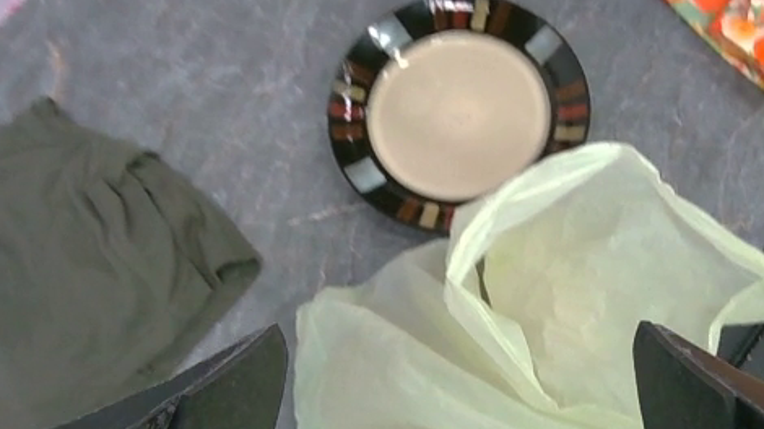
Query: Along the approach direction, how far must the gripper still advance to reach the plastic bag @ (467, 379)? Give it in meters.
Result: approximately 0.065 meters
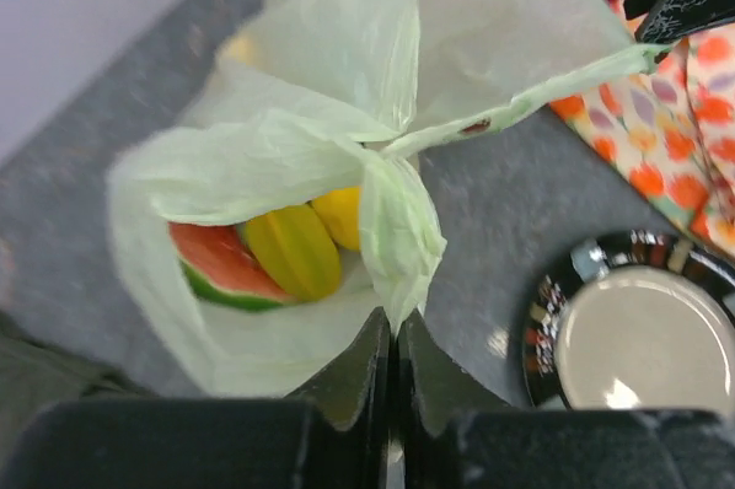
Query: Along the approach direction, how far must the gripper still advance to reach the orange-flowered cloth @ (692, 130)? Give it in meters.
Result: approximately 0.305 meters
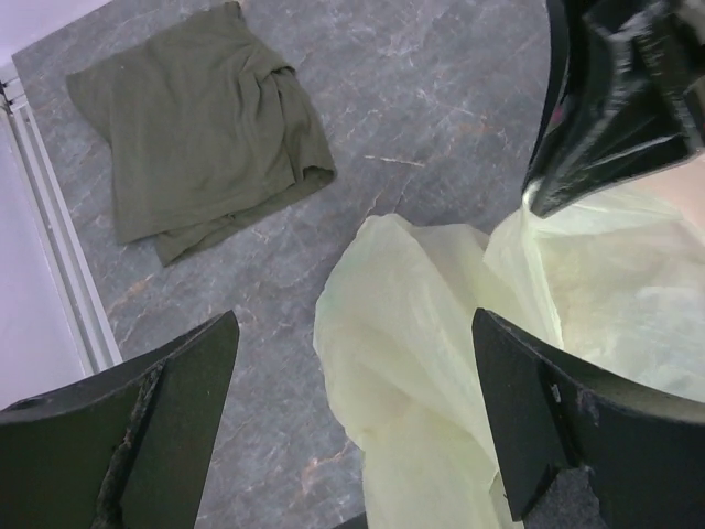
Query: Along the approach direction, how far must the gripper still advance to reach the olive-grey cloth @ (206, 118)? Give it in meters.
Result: approximately 0.360 meters
